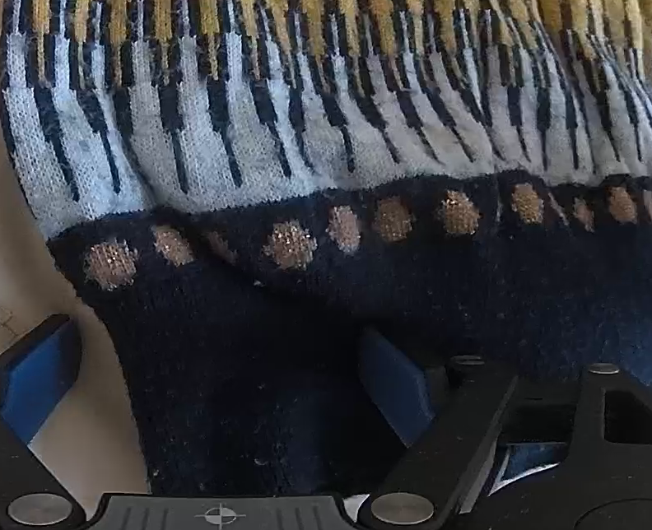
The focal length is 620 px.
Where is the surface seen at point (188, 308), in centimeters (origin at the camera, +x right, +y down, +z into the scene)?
(-2.9, 0.9, 12.7)

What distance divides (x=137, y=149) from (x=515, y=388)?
0.299ft

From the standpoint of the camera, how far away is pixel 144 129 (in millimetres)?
129

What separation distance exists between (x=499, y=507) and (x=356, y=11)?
13.5cm

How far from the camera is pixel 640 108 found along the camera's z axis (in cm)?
18.5

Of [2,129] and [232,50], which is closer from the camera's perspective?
[2,129]

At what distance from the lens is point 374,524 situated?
6.4 cm

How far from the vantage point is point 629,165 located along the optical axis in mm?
181

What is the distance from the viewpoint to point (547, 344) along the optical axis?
15.7cm

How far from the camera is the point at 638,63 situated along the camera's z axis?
0.20 metres

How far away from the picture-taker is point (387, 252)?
144mm

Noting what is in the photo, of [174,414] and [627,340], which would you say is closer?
[174,414]

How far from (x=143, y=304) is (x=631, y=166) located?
154 millimetres

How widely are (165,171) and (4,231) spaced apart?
3.9 cm

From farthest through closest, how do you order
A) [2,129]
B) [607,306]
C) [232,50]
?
[607,306] → [232,50] → [2,129]

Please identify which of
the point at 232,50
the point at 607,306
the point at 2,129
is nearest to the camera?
the point at 2,129

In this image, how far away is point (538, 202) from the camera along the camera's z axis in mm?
163

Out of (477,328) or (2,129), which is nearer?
(2,129)

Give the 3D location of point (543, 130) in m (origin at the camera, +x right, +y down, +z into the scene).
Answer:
(0.068, -0.039, 0.176)

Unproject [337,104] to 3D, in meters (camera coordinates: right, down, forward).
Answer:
(0.003, -0.039, 0.149)

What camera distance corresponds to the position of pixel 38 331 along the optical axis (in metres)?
0.12

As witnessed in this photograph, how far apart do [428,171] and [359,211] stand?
0.073 feet
